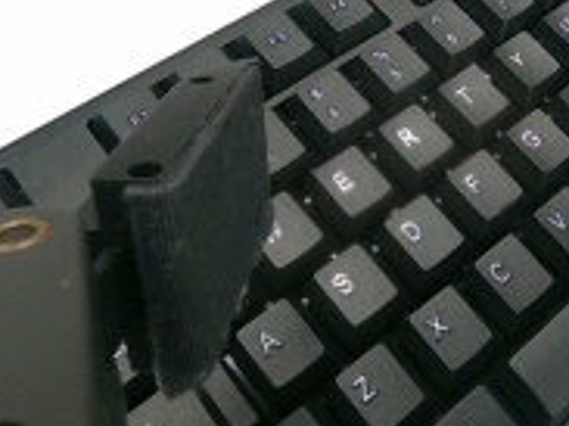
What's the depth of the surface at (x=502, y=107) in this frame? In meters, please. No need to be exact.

Looks like 0.16 meters.

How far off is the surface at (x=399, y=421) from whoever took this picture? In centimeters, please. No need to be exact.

I'd say 13 centimeters.

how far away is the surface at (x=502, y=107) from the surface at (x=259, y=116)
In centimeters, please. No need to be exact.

About 7 centimeters apart.

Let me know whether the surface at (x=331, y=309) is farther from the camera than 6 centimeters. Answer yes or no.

yes

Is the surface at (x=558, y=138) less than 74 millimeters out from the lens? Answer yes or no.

no

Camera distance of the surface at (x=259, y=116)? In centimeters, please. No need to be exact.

11 centimeters.

